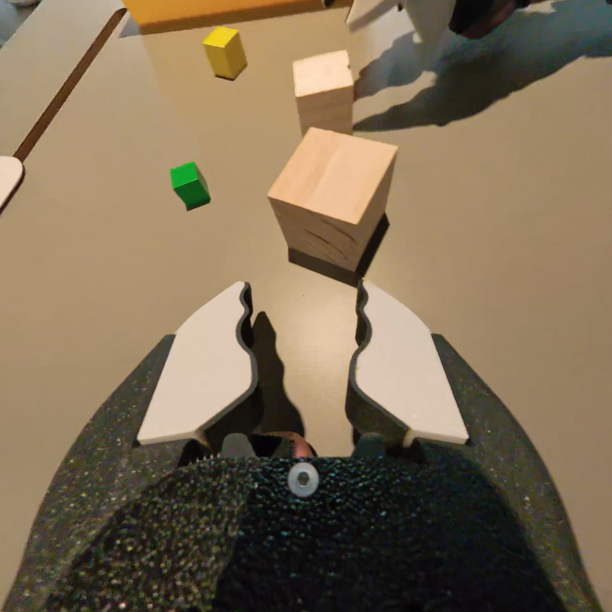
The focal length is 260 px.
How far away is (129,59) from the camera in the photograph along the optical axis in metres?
0.29

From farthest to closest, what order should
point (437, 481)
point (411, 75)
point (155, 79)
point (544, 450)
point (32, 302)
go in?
point (155, 79)
point (411, 75)
point (32, 302)
point (544, 450)
point (437, 481)

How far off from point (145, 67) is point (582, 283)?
17.18 inches

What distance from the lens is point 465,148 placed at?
18.5 centimetres

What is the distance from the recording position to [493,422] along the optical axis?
6.5 centimetres

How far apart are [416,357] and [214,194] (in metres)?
0.20

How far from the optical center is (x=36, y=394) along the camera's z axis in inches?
6.69

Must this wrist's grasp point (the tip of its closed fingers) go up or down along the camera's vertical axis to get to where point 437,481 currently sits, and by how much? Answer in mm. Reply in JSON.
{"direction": "down", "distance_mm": 44}

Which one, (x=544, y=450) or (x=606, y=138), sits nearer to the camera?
(x=544, y=450)

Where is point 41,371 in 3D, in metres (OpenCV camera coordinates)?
(-0.181, 0.044, 0.175)

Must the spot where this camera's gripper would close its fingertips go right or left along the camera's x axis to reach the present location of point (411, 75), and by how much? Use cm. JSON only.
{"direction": "right", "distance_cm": 9.0}

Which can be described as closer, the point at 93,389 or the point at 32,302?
the point at 93,389

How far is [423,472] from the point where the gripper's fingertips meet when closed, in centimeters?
10.4

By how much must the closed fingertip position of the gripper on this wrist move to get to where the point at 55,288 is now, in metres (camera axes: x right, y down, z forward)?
(-0.192, -0.004, 0.053)

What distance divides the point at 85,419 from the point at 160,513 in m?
0.16

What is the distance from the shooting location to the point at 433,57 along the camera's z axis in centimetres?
22.1

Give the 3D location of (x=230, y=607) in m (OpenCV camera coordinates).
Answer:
(-0.011, 0.043, 0.036)

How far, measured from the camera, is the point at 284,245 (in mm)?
181

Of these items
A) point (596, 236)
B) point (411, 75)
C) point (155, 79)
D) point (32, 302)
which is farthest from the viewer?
point (155, 79)

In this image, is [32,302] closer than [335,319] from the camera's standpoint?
No

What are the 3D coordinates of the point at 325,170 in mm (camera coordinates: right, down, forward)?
(10, -70, 132)

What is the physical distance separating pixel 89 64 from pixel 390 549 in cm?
49.6

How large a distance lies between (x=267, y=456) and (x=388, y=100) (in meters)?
0.28

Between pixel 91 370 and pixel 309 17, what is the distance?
1.268 feet

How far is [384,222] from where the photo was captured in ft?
0.57

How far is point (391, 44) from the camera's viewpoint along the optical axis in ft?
0.77

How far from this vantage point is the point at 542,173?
6.65 inches
